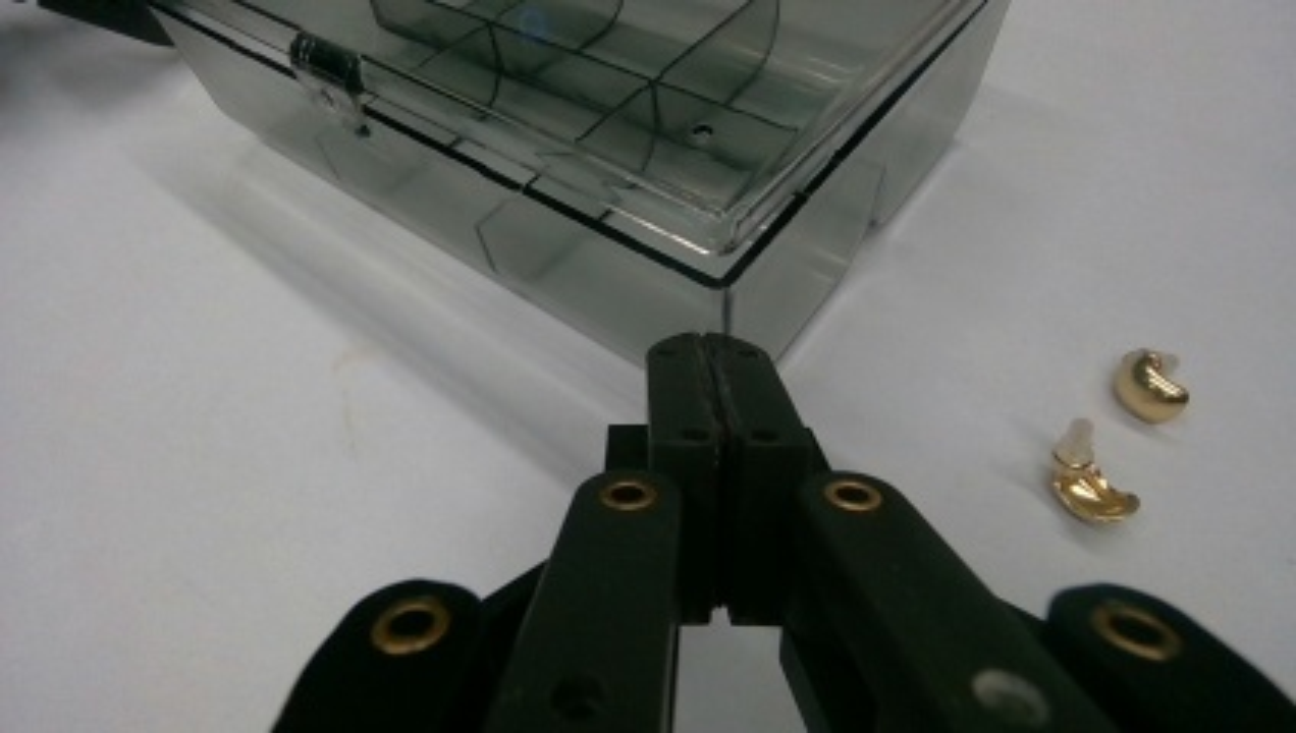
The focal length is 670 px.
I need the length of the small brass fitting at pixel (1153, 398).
1.3 cm
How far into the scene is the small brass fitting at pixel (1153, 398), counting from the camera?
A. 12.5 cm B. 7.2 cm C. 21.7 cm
A.
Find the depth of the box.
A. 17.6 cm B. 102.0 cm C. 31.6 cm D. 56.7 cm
A.
